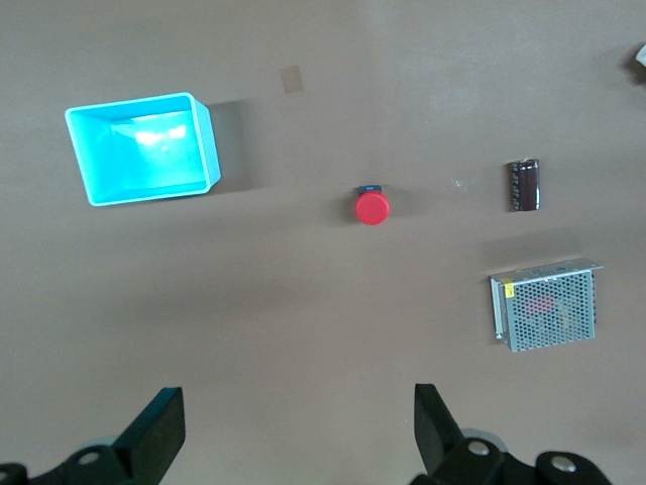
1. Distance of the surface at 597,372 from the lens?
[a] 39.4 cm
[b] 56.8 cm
b
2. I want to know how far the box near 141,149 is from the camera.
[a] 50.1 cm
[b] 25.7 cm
a
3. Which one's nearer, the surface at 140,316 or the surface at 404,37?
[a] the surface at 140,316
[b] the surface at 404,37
b
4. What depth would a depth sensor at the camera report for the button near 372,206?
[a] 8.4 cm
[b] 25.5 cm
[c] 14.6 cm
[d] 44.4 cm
d
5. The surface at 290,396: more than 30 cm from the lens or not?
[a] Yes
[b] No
a
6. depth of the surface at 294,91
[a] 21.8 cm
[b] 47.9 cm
b
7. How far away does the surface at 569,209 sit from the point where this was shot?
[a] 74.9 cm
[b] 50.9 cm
b
